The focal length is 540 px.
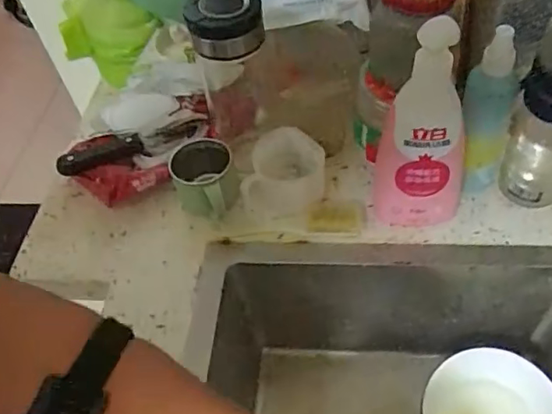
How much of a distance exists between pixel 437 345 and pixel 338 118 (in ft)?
0.971

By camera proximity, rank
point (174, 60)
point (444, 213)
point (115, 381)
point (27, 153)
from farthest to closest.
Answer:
point (27, 153) > point (174, 60) > point (444, 213) > point (115, 381)

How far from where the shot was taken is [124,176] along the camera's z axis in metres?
0.596

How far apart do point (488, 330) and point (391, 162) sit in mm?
262

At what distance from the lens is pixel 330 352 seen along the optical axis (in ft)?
2.177

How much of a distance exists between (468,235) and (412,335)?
0.159m

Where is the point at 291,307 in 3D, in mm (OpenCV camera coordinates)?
(18, 112, 609)

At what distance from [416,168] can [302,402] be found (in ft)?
1.092

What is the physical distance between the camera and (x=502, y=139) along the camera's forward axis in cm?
51.3

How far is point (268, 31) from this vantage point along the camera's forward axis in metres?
0.619

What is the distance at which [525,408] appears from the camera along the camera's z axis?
1.823 ft

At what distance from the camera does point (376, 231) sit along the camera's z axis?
0.546 meters

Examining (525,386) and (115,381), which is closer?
(115,381)

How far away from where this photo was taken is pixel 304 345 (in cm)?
66.2

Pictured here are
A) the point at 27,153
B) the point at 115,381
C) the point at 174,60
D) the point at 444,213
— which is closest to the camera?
the point at 115,381

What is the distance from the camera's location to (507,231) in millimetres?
534

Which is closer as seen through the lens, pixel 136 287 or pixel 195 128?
pixel 136 287

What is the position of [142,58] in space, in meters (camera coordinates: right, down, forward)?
(-0.159, -0.178, 0.655)

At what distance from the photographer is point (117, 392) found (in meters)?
0.333

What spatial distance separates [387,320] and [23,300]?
0.410 meters

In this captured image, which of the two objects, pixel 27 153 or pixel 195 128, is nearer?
pixel 195 128

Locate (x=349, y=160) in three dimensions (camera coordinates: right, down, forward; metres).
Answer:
(0.085, -0.054, 0.616)

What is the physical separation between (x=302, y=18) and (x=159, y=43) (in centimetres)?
17.4
